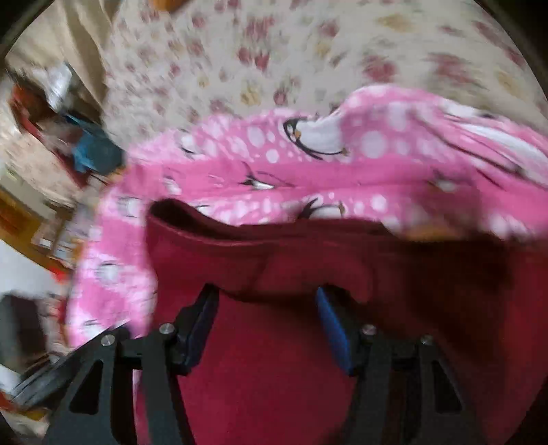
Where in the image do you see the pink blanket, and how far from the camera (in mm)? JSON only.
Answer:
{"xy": [308, 171], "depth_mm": 179}

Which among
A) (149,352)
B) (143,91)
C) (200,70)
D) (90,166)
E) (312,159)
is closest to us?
(149,352)

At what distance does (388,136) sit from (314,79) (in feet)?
0.278

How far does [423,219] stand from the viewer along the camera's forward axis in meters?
0.124

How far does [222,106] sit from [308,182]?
0.151m

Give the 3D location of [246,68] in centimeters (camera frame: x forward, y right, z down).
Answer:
(17.7, -2.0, -18.2)

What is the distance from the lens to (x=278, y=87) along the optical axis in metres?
0.167

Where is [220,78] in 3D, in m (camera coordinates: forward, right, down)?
(0.208, -0.055, -0.197)

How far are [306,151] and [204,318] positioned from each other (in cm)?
14.3

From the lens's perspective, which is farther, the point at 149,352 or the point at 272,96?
the point at 272,96

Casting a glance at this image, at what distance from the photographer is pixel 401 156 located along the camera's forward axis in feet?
0.398

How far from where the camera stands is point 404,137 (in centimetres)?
10.9

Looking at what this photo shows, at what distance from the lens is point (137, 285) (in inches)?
12.35

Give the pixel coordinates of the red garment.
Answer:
[274,342]

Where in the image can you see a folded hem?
[260,253]

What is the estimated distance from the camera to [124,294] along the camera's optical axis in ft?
1.045

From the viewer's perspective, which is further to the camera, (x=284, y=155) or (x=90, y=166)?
(x=90, y=166)

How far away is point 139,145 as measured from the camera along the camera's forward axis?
355 mm

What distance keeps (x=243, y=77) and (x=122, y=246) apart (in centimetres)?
36.1

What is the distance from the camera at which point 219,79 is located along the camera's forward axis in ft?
0.689
